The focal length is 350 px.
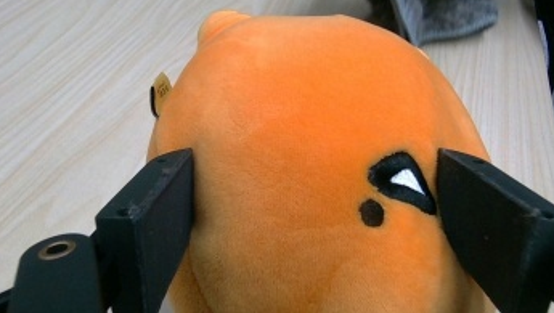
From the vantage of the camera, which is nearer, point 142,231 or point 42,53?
point 142,231

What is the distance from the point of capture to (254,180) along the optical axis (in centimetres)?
8.5

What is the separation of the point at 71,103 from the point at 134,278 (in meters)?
0.200

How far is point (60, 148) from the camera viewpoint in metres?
0.202

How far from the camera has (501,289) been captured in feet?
0.230

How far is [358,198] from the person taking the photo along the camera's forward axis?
0.274 feet

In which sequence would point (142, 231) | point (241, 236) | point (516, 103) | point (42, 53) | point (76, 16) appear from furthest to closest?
point (76, 16), point (42, 53), point (516, 103), point (241, 236), point (142, 231)

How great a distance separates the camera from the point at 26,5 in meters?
0.290

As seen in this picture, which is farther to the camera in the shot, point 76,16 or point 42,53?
point 76,16

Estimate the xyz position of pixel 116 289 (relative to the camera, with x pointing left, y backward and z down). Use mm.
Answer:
(29, -64, 24)

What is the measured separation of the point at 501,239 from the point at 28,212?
0.203m

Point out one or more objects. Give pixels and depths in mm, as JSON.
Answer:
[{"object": "plush toy", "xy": [304, 154], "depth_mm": 85}]

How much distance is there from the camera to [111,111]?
0.220m

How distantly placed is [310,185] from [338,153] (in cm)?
1.0

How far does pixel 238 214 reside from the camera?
85 millimetres

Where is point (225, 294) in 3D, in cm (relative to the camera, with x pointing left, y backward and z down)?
(1.2, -8.4, 3.3)

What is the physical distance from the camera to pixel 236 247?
84 millimetres

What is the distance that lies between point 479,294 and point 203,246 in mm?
69
